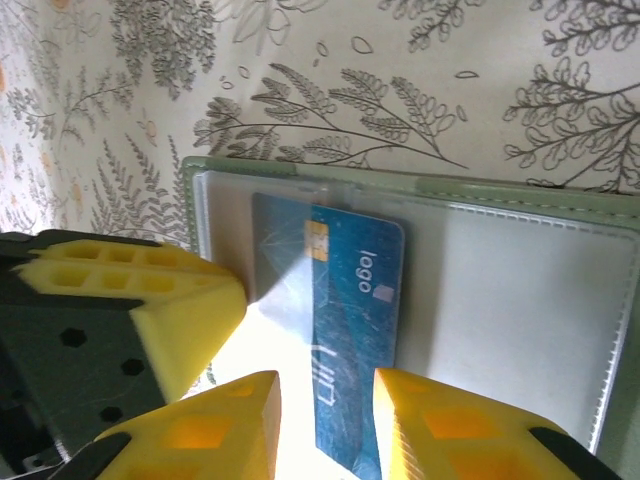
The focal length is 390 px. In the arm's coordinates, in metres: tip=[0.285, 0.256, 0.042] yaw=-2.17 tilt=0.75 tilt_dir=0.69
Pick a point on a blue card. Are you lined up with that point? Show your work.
Blue card: pixel (352, 250)
Spot straight below the gripper: (379, 351)
Offset right in the picture ≈ -0.010 m
Offset up in the picture ≈ 0.028 m
Picture right, in the arm's axes = (cos(yaw), sin(yaw)) = (cos(-2.17), sin(-2.17)) = (-0.564, -0.826)
Picture up, in the arm's axes = (-sin(yaw), cos(yaw)) = (0.826, -0.564)
Move = offset right × picture right + offset up × picture up = -0.010 × (-0.564, -0.826) + 0.028 × (0.826, -0.564) = (0.029, -0.008) m
Target = tip + move = (0.285, 0.256) + (0.029, -0.008) = (0.314, 0.248) m
Distance to move = √(0.029² + (-0.008)²) = 0.030 m
Lined up (within 0.02 m)? 0.030 ≥ 0.02, so no
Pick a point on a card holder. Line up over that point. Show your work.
Card holder: pixel (521, 279)
Spot straight below the gripper: (379, 351)
Offset right in the picture ≈ 0.032 m
Offset up in the picture ≈ 0.028 m
Picture right, in the arm's axes = (cos(yaw), sin(yaw)) = (cos(-2.17), sin(-2.17)) = (-0.564, -0.826)
Picture up, in the arm's axes = (-sin(yaw), cos(yaw)) = (0.826, -0.564)
Move = offset right × picture right + offset up × picture up = 0.032 × (-0.564, -0.826) + 0.028 × (0.826, -0.564) = (0.005, -0.042) m
Target = tip + move = (0.285, 0.256) + (0.005, -0.042) = (0.290, 0.214) m
Distance to move = √(0.005² + (-0.042)²) = 0.042 m
Lined up already (within 0.02 m)? 0.042 ≥ 0.02, so no
